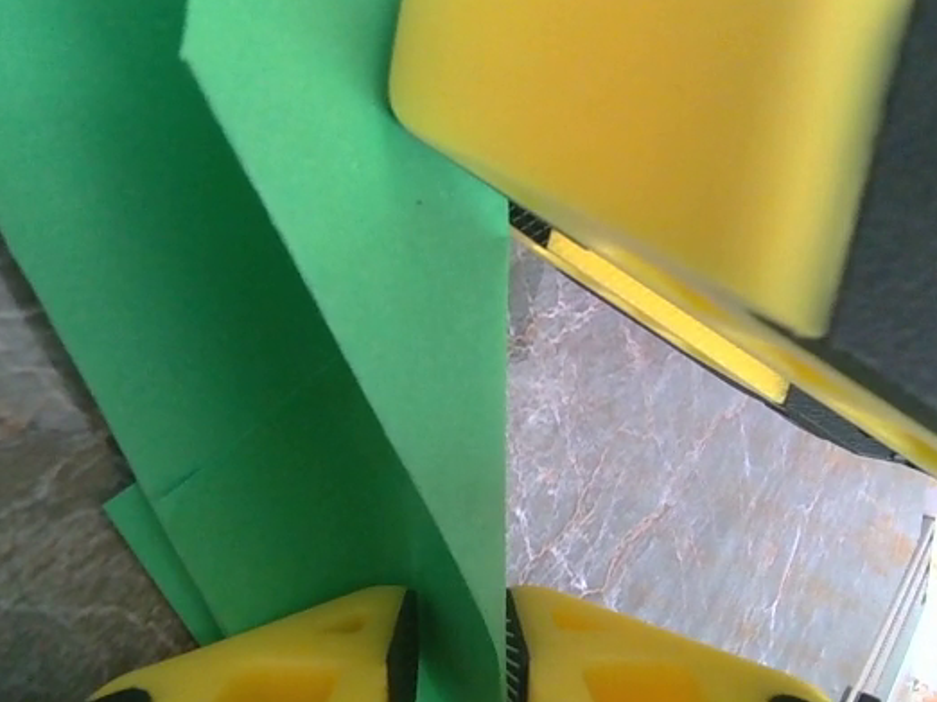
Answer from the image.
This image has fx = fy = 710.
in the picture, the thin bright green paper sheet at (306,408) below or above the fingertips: above
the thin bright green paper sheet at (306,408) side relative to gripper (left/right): left
